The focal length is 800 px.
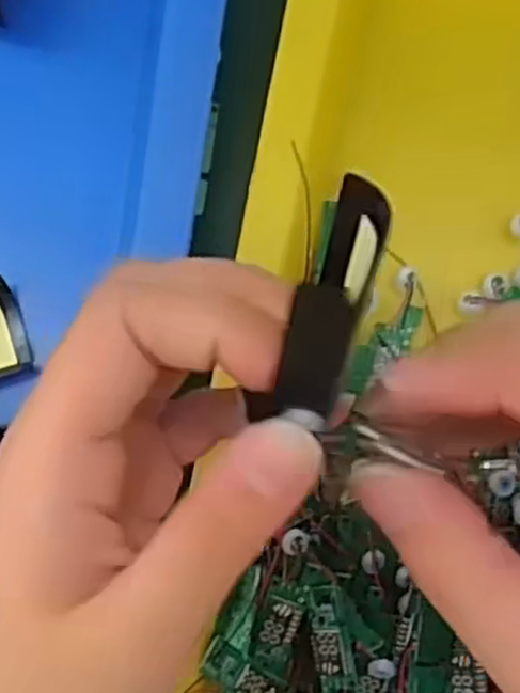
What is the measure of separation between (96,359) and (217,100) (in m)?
0.161

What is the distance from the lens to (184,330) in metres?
0.149

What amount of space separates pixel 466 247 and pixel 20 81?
162mm

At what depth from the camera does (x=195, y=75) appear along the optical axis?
247 mm

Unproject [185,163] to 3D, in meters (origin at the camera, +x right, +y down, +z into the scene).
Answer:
(-0.023, -0.049, 0.245)

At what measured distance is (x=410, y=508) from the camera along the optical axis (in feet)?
0.494

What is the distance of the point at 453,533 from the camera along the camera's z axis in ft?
0.492

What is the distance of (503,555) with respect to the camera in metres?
0.152

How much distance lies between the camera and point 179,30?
24.8cm

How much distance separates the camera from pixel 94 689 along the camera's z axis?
0.477 ft

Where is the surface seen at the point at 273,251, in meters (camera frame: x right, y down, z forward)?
(0.003, -0.025, 0.249)

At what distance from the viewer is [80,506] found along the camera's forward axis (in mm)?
147

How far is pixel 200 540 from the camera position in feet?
0.472

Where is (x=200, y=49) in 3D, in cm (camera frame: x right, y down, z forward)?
(-1.8, -7.9, 24.7)
